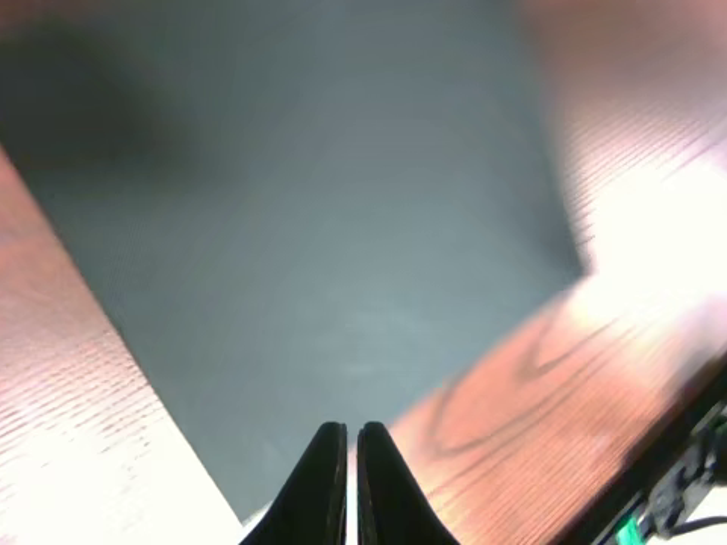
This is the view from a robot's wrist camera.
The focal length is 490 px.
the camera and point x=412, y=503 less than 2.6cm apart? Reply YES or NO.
NO.
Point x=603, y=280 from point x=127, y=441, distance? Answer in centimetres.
36.1
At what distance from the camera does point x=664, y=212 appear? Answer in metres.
0.435
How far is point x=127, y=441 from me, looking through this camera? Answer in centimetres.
23.7
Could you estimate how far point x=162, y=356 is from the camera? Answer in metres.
0.241
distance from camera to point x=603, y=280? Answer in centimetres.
40.4
